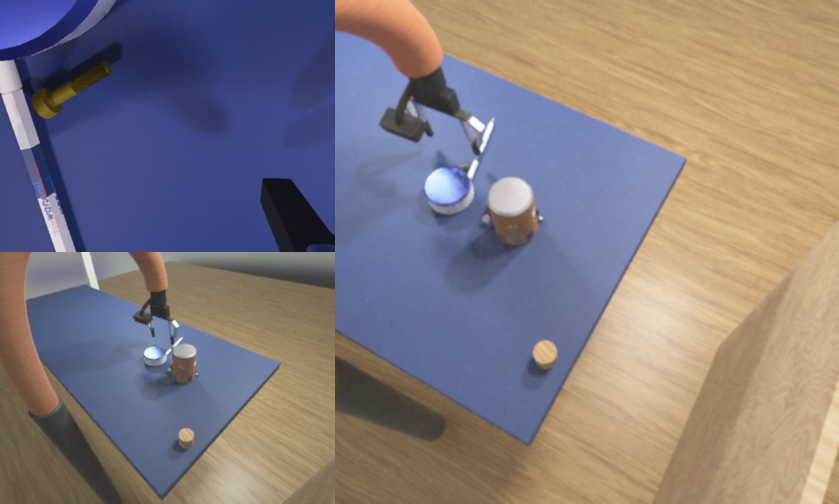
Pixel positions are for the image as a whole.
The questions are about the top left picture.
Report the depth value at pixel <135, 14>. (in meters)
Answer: I'd estimate 0.126 meters.
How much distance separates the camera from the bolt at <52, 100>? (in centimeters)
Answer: Close to 13.2 centimeters.
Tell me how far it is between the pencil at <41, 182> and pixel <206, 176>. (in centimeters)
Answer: They're about 7.0 centimeters apart.
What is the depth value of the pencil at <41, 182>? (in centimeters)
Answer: The depth is 14.7 centimeters.
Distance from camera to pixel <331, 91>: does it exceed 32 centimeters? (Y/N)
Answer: N.
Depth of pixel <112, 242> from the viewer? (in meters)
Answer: Somewhere near 0.166 meters.
